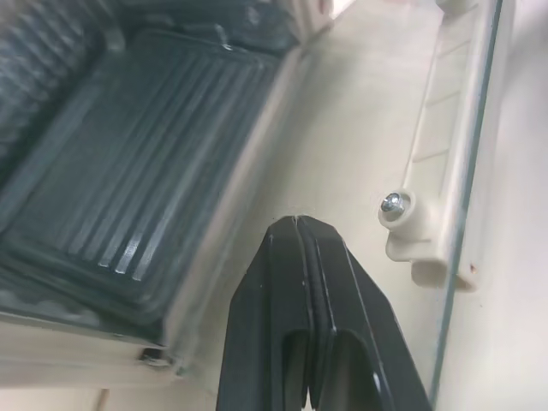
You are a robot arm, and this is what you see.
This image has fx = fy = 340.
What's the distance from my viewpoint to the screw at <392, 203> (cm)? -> The screw at <392, 203> sits about 12.1 centimetres away.
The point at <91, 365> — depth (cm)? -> That's 12.7 centimetres.
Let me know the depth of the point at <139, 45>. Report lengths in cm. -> Around 32.8 centimetres.
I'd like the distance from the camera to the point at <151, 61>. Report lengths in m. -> 0.316 metres or so.
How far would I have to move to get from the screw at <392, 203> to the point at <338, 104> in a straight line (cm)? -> It's about 17.8 centimetres.
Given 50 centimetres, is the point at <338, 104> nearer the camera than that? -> Yes.
